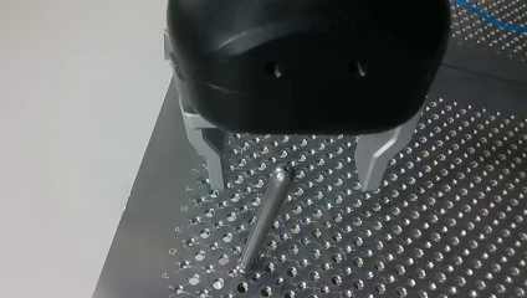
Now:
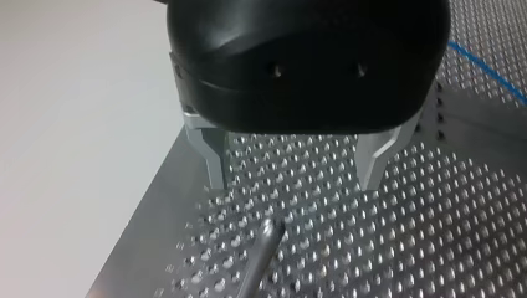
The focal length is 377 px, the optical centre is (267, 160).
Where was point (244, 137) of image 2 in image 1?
hidden
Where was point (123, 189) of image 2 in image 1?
[113, 180]
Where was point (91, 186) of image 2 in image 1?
[80, 182]
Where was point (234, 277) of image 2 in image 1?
[235, 251]
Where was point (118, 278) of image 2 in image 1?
[124, 266]
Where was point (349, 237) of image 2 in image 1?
[337, 201]
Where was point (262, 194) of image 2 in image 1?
[250, 170]
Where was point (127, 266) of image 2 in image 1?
[131, 254]
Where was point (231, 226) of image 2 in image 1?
[225, 204]
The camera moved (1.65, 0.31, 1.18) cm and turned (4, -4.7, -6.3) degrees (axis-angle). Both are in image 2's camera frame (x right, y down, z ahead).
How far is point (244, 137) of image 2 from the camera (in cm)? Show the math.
In image 1: hidden, so can't triangulate
Depth by eye: about 40.6 cm
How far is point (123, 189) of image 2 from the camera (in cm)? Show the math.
In image 1: (113, 180)
Lens distortion: small
Corrected for the turn = (113, 180) rotated by (-4, 4.7, 6.3) degrees = (145, 191)
Parallax in x = 145 - 123 = 22 px
Pixels from centre = 145 - 267 = -122 px
Depth = (focal length * move right - pixels from centre * move ahead) / parallax = (377 * 1.65 - (-122) * 1.18) / 22 = (622.05 - (-143.96)) / 22 = 766.01 / 22 = 34.8 cm
